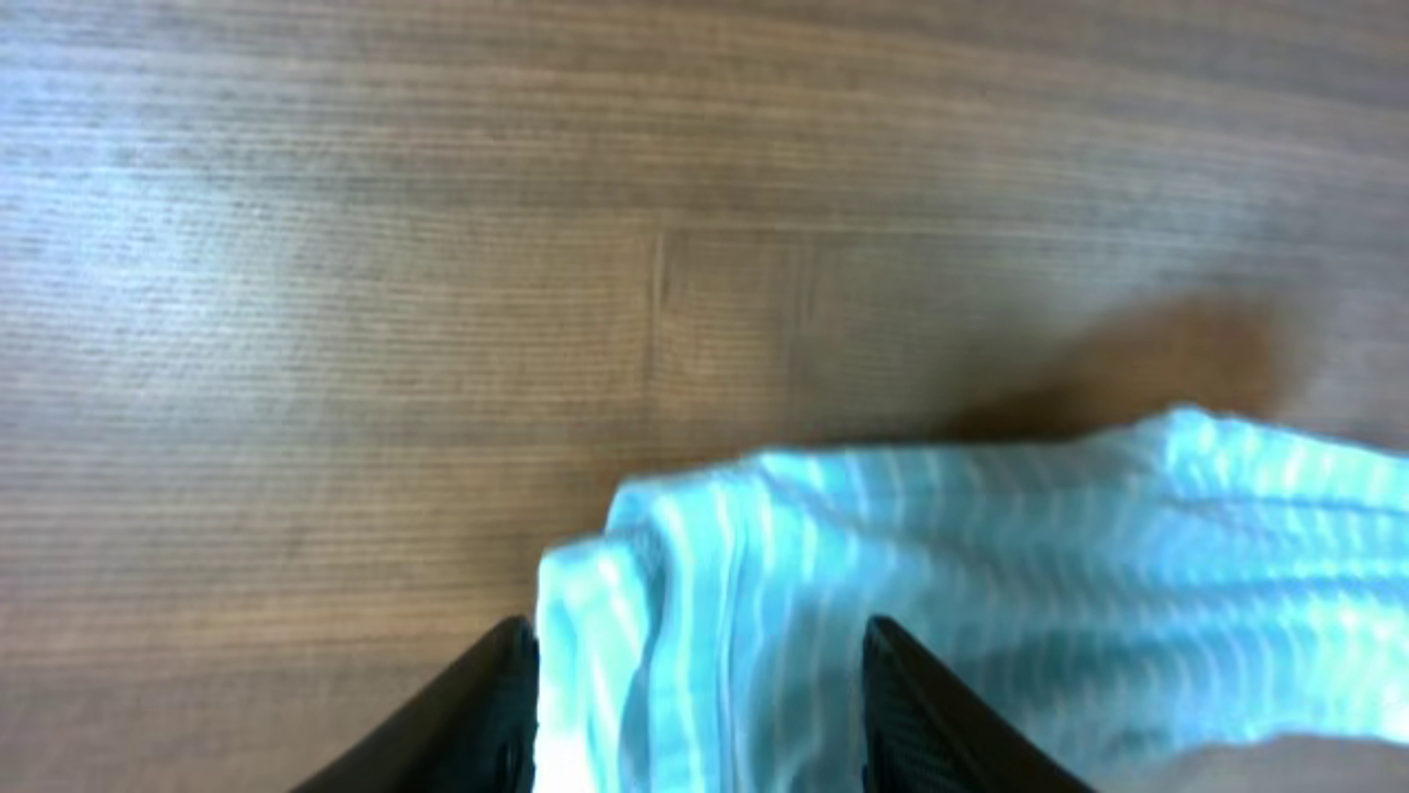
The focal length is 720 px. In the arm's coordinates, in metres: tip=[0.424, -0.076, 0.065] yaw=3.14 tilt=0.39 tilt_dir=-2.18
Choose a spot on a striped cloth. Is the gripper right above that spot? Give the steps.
Striped cloth: pixel (1141, 573)
Where the gripper would land: (632, 505)
Gap right in the image ≈ 0.143 m
Gap up in the image ≈ -0.028 m
Image right, in the arm's axes = (cos(yaw), sin(yaw)) = (cos(3.14), sin(3.14)) = (-1.000, 0.002)
Image up, in the arm's axes = (-sin(yaw), cos(yaw)) = (-0.002, -1.000)
Move = gap right × image right + gap up × image up = 0.143 × (-1.000, 0.002) + (-0.028) × (-0.002, -1.000) = (-0.143, 0.028) m
Target = tip + move = (0.424, -0.076) + (-0.143, 0.028) = (0.281, -0.048) m
Length of the move = √((-0.143)² + 0.028²) = 0.146 m
Lined up (within 0.02 m)? 0.146 ≥ 0.02, so no
